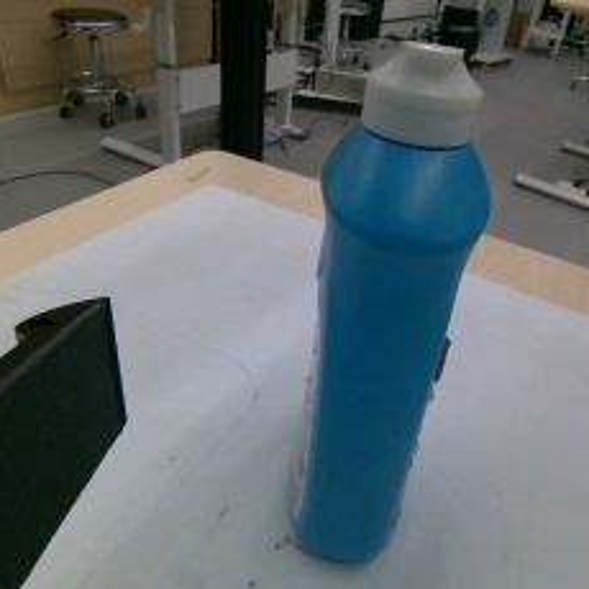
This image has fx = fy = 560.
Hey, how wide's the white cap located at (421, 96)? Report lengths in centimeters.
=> 3.1 centimeters, roughly.
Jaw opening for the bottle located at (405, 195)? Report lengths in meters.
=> About 0.041 meters across.
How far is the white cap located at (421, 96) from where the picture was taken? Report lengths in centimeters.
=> The depth is 14.4 centimeters.
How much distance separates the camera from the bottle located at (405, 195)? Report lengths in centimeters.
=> Its depth is about 14.6 centimeters.
